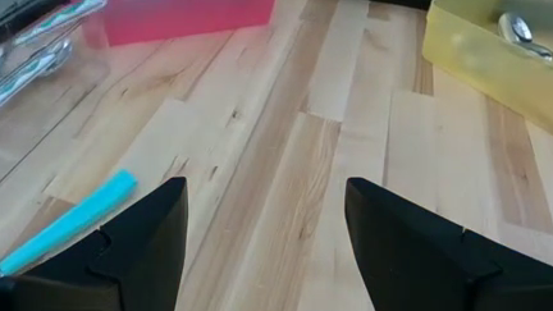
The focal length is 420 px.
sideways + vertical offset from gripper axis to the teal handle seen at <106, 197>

0.104 metres to the left / 0.105 metres down

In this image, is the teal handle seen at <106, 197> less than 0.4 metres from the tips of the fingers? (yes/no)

yes

